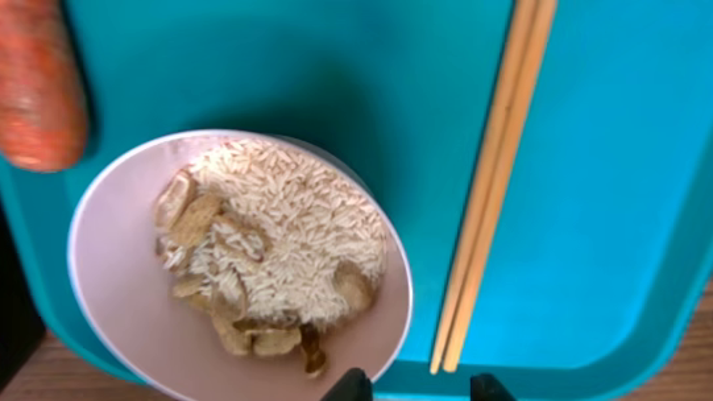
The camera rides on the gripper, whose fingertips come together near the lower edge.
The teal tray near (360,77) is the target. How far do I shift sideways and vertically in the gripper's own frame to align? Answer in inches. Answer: Move 0.9 in to the left and 2.2 in up.
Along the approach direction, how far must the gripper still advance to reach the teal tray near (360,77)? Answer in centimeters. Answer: That'd be 10.6 cm.
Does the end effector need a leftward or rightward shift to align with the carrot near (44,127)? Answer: Left, no doubt.
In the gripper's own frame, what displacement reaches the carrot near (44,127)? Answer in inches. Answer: The TCP reaches the carrot near (44,127) after a tool-frame translation of 5.1 in to the left, 1.7 in up and 3.0 in forward.
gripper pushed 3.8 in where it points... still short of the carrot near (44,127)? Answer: no
